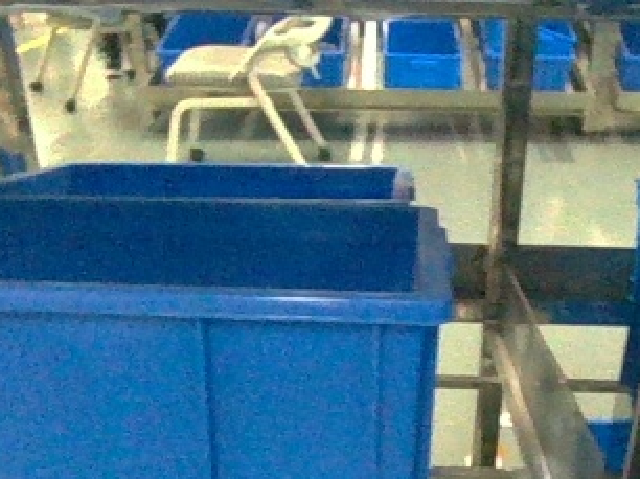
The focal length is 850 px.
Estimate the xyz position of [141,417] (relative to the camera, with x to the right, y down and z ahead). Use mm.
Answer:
(-104, 104, 493)

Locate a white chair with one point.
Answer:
[243,84]

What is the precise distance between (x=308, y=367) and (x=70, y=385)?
139 mm

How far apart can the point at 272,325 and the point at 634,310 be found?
7.58 inches

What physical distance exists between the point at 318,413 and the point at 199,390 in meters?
0.069

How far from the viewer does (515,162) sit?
1.081 m

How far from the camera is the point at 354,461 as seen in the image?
48.5cm

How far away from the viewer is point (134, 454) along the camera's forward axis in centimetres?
50.0

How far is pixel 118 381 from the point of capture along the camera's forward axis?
0.489 meters

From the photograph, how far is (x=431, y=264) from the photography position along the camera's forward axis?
0.532 metres

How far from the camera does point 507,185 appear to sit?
108.6 cm

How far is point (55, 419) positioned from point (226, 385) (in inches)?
4.18

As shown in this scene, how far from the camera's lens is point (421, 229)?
25.33 inches

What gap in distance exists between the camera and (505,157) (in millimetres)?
1078

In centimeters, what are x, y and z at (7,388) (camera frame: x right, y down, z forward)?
(-18.1, 8.7, 50.0)
